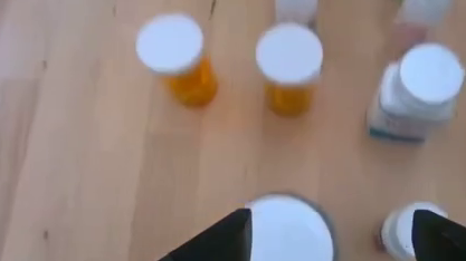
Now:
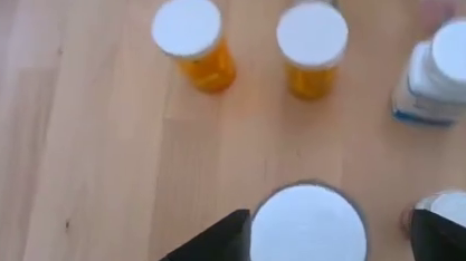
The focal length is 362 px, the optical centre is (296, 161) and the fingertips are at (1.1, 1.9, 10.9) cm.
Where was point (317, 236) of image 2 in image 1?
[287, 244]
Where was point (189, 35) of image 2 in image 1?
[172, 53]
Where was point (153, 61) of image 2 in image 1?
[137, 75]
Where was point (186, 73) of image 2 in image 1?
[168, 88]
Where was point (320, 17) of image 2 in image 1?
[297, 39]
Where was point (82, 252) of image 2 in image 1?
[60, 260]
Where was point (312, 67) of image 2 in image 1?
[290, 85]
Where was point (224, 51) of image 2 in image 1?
[206, 68]
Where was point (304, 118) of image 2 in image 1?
[283, 133]
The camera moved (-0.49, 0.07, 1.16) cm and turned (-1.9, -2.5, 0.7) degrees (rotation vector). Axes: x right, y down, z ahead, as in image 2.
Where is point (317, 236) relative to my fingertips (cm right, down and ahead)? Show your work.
Same point in image 1: (287, 244)
Lens distortion: small
Without the rotation = (287, 244) rotated by (1.9, 2.5, -0.7) degrees = (304, 231)
Shift in x = 304 − 317 = -13 px
Pixels from centre = 304 − 296 = 8 px
Depth = (focal length × move right − pixels from centre × move ahead) ÷ shift = (362 × (-0.49) − 8 × 1.16) ÷ (-13) = (-177.38 − 9.28) ÷ (-13) = -186.66 ÷ (-13) = 14.4 cm
Right of the camera = (x − centre x) × depth ÷ focal length = (317 − 296) × 14.4 ÷ 362 = 0.8 cm
Down from the camera = (y − centre y) × depth ÷ focal length = (236 − 161) × 14.4 ÷ 362 = 3.0 cm
Offset = (right, down, depth) − fingertips = (0.8, 3.0, 14.4) − (1.1, 1.9, 10.9) = (-0.3, 1.1, 3.5) cm
If I closed now, would that point be between the fingertips? no
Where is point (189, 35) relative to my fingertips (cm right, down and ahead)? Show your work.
Same point in image 1: (172, 53)
Lens distortion: small
Without the rotation = (172, 53) rotated by (1.9, 2.5, -0.7) degrees = (187, 43)
Shift in y = 43 − 35 = 8 px, too small to triangulate
Depth ≈ 22.7 cm
Right of the camera = (x − centre x) × depth ÷ focal length = (189 − 296) × 22.7 ÷ 362 = -6.7 cm
Down from the camera = (y − centre y) × depth ÷ focal length = (35 − 161) × 22.7 ÷ 362 = -7.9 cm
Offset = (right, down, depth) − fingertips = (-6.7, -7.9, 22.7) − (1.1, 1.9, 10.9) = (-7.8, -9.8, 11.8) cm
If I closed now, would that point be between the fingertips? no
